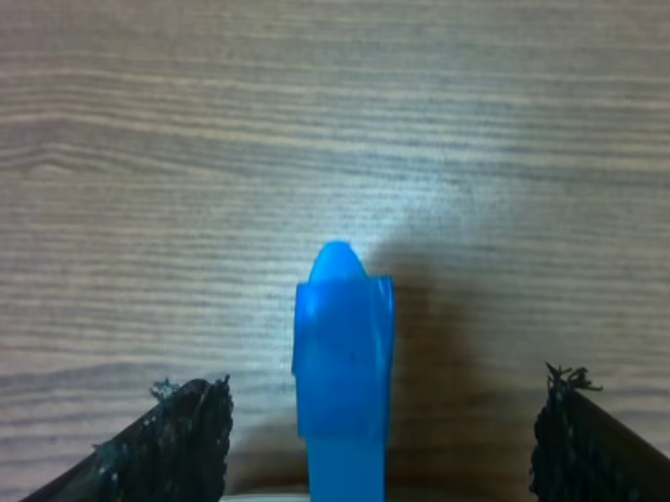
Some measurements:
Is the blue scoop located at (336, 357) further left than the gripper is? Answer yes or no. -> Yes.
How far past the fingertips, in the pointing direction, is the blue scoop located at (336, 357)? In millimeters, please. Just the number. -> 19
